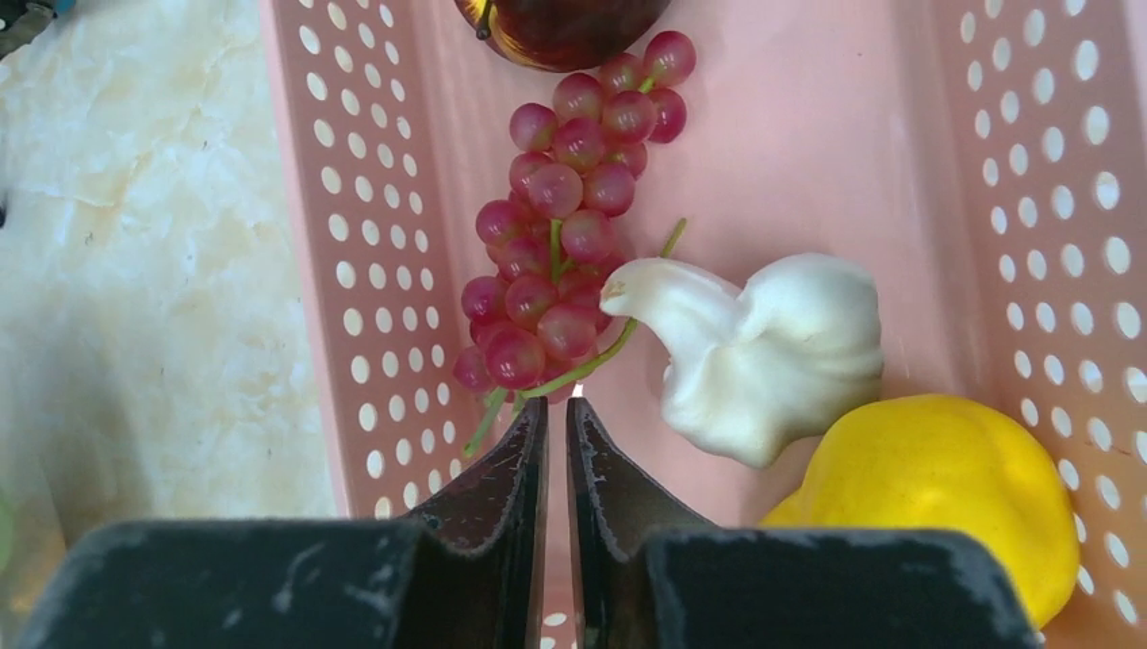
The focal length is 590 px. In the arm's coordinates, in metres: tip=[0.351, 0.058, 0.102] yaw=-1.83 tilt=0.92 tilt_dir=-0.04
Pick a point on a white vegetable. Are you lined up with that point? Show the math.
White vegetable: at (774, 368)
Spot straight below the gripper: (621, 384)
Error right in the image ~ 0.056 m
Error up in the image ~ 0.009 m
Image right, in the arm's axes = (cos(yaw), sin(yaw)) = (cos(-1.83), sin(-1.83)) = (-0.256, -0.967)
Image up, in the arm's axes = (-sin(yaw), cos(yaw)) = (0.967, -0.256)
Move = error right * image right + error up * image up = 0.056 * (-0.256, -0.967) + 0.009 * (0.967, -0.256) = (-0.006, -0.056) m
New position = tip + move = (0.351, 0.058) + (-0.006, -0.056) = (0.345, 0.002) m
Distance to move = sqrt((-0.006)**2 + (-0.056)**2) = 0.056 m
Lined up (within 0.02 m)? 0.056 >= 0.02, so no
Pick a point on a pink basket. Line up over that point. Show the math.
Pink basket: at (913, 141)
Spot straight below the gripper: (621, 384)
Error right in the image ~ 0.104 m
Error up in the image ~ 0.087 m
Image right, in the arm's axes = (cos(yaw), sin(yaw)) = (cos(-1.83), sin(-1.83)) = (-0.256, -0.967)
Image up, in the arm's axes = (-sin(yaw), cos(yaw)) = (0.967, -0.256)
Move = error right * image right + error up * image up = 0.104 * (-0.256, -0.967) + 0.087 * (0.967, -0.256) = (0.058, -0.123) m
New position = tip + move = (0.351, 0.058) + (0.058, -0.123) = (0.409, -0.065) m
Distance to move = sqrt(0.058**2 + (-0.123)**2) = 0.136 m
Lined up to begin with (within 0.02 m)? 0.136 >= 0.02, so no
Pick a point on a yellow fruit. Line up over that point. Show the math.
Yellow fruit: at (925, 460)
Spot straight below the gripper: (621, 384)
Error right in the image ~ 0.090 m
Error up in the image ~ -0.013 m
Image right, in the arm's axes = (cos(yaw), sin(yaw)) = (cos(-1.83), sin(-1.83)) = (-0.256, -0.967)
Image up, in the arm's axes = (-sin(yaw), cos(yaw)) = (0.967, -0.256)
Move = error right * image right + error up * image up = 0.090 * (-0.256, -0.967) + (-0.013) * (0.967, -0.256) = (-0.036, -0.084) m
New position = tip + move = (0.351, 0.058) + (-0.036, -0.084) = (0.315, -0.026) m
Distance to move = sqrt((-0.036)**2 + (-0.084)**2) = 0.091 m
Lined up to begin with (within 0.02 m)? 0.091 >= 0.02, so no
